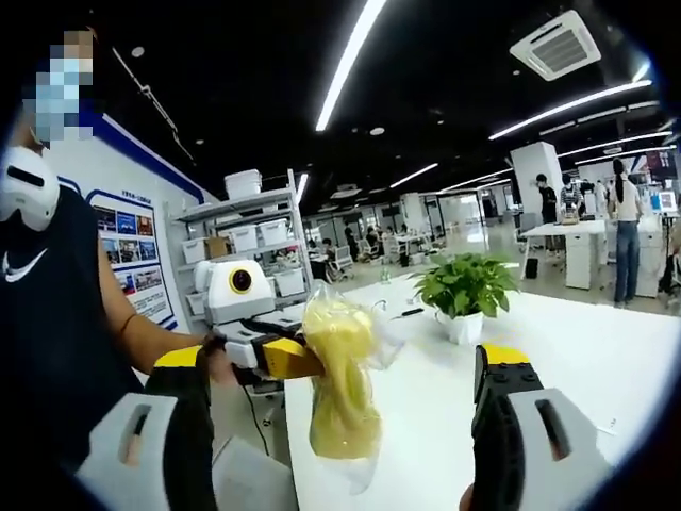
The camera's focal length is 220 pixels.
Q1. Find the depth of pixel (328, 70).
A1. Approximately 172.1 cm.

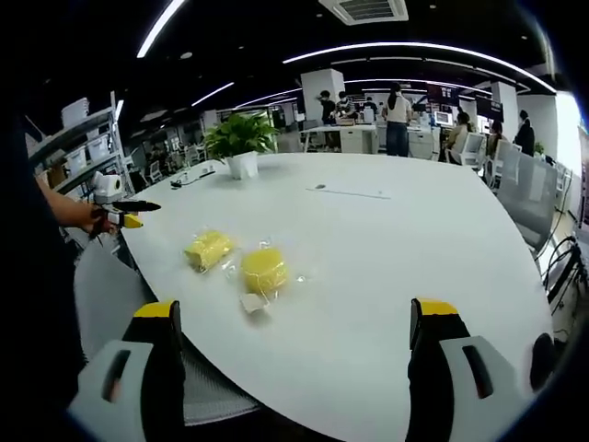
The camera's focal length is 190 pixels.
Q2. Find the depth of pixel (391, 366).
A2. Approximately 15.8 cm.

